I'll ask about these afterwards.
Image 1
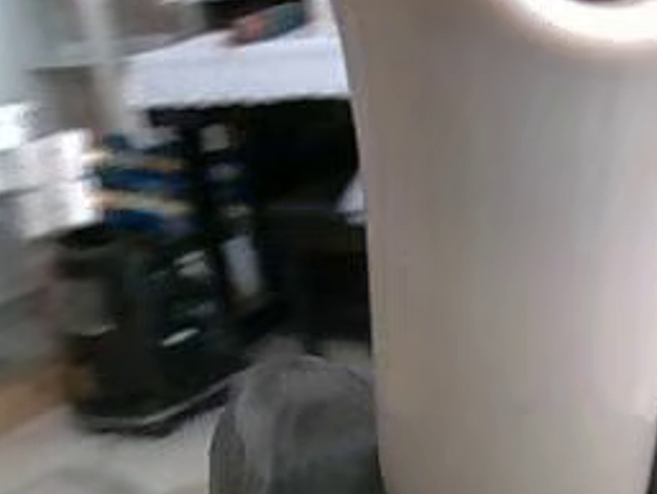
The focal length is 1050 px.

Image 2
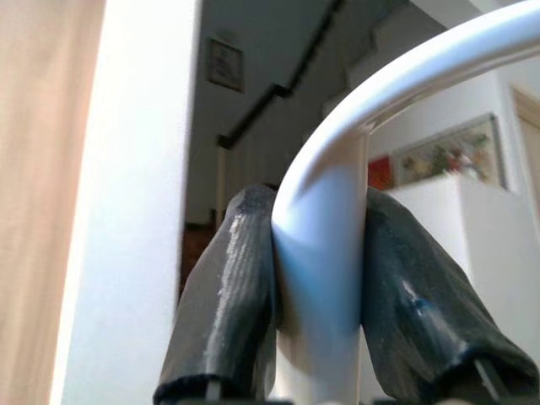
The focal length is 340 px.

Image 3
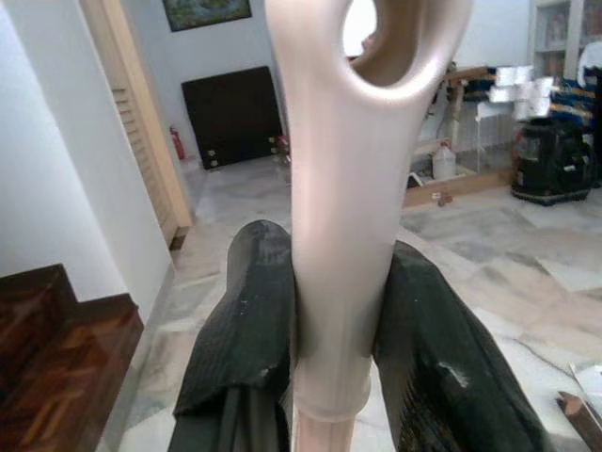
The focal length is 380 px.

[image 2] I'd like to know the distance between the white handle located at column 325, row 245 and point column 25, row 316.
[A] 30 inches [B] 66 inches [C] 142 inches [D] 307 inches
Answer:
A
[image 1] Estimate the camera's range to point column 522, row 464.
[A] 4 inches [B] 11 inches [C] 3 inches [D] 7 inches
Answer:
C
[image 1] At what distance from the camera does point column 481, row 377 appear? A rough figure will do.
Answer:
3 inches
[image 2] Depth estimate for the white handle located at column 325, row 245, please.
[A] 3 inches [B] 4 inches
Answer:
A
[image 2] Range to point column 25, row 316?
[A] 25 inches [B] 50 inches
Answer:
A
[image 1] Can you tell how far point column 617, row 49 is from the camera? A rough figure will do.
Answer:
2 inches
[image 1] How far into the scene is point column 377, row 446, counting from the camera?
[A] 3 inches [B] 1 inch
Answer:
A
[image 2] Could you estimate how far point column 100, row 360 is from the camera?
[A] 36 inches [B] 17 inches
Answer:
B
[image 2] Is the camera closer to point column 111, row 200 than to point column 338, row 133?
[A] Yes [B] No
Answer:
B
